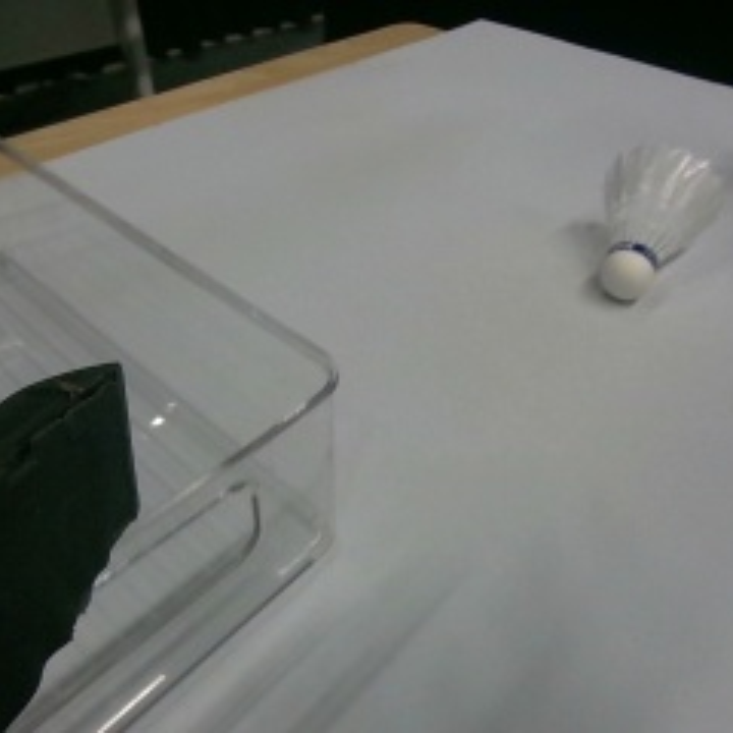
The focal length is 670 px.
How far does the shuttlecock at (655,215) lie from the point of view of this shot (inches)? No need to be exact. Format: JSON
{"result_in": 13}

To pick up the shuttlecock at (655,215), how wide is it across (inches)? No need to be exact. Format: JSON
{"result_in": 2}

